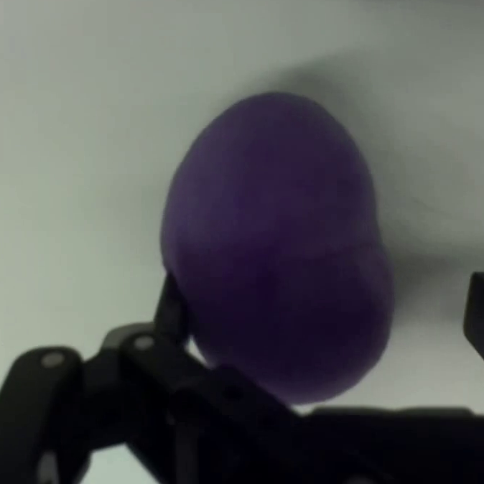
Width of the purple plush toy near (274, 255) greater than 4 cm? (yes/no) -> yes
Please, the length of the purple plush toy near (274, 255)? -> The span of the purple plush toy near (274, 255) along its longest direction is 9 cm.
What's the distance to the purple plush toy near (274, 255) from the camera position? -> The purple plush toy near (274, 255) sits 13 cm from the camera.
